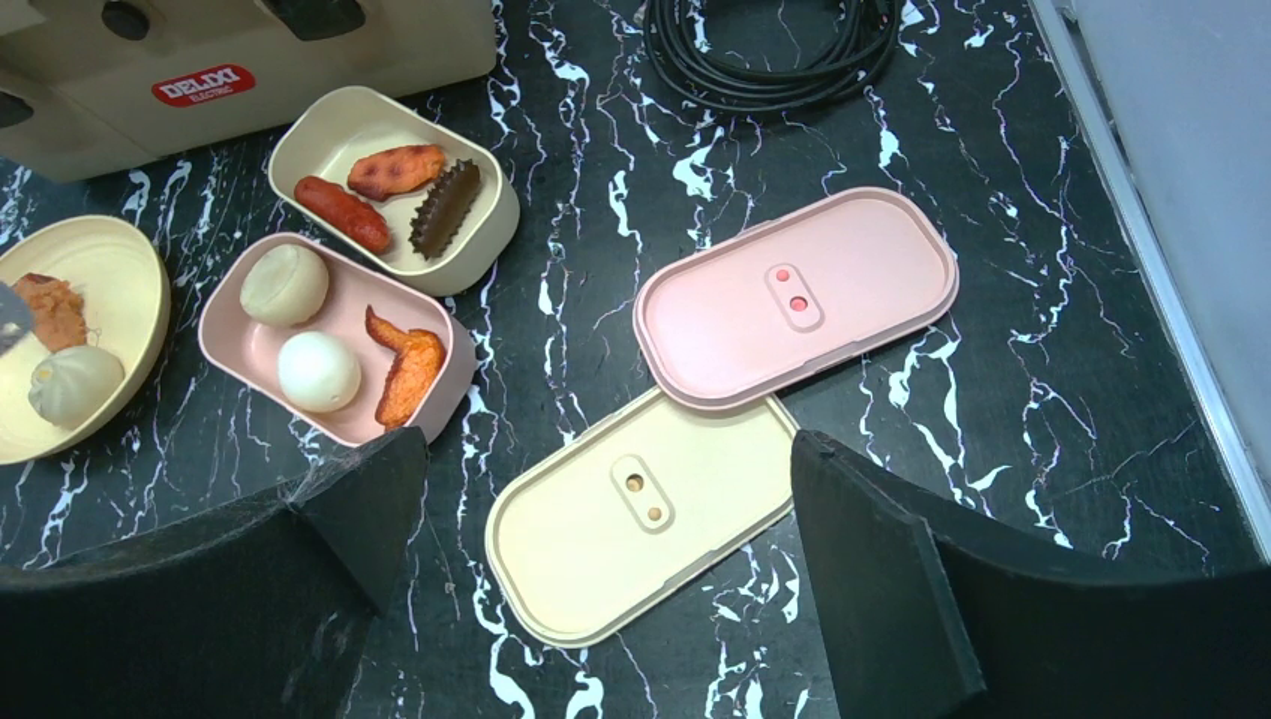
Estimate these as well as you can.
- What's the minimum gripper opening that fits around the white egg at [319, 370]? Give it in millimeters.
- Around 48mm across.
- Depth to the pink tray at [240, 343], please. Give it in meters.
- 0.452m, roughly.
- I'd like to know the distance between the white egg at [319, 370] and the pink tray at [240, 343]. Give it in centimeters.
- Somewhere around 10.4cm.
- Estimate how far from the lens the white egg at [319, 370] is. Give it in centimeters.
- About 39.4cm.
